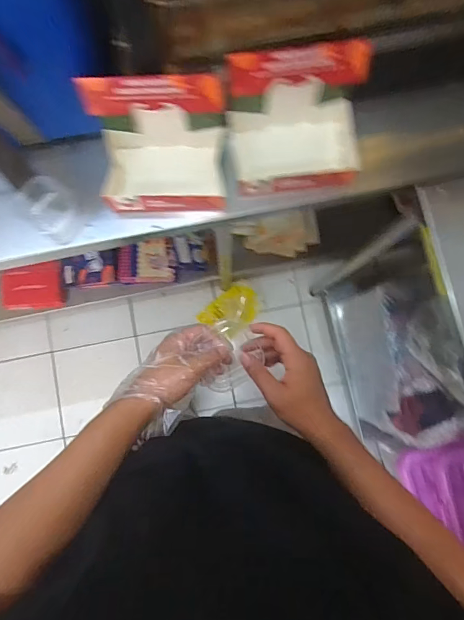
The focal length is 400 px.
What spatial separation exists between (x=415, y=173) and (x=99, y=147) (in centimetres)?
56.9

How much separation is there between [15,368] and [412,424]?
1.283 metres

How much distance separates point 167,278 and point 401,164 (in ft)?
2.361

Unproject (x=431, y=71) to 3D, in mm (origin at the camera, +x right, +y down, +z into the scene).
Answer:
(333, -397, 666)

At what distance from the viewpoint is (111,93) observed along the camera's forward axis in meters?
0.488

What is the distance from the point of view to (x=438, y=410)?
1.040 meters

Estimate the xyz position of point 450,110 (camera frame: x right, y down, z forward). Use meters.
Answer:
(0.372, -0.338, 0.678)

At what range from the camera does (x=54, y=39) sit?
0.434m

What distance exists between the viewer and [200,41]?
479mm

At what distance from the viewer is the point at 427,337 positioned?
882 millimetres

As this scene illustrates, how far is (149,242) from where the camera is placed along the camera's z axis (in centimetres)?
118.5

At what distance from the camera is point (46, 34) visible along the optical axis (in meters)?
0.427

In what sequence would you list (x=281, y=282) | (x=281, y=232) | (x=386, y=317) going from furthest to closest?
(x=281, y=282)
(x=281, y=232)
(x=386, y=317)

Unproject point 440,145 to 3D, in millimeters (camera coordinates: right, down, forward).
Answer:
(370, -291, 708)

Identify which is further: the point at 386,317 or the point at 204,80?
the point at 386,317

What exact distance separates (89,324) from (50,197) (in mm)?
848

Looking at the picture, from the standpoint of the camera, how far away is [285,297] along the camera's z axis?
56.18 inches

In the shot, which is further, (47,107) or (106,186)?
(106,186)

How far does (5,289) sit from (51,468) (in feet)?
3.248

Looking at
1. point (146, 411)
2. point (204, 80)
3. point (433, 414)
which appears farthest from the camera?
point (433, 414)

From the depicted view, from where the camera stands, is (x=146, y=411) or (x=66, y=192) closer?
(x=146, y=411)

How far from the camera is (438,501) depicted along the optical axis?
0.987 meters

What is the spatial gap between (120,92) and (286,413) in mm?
431
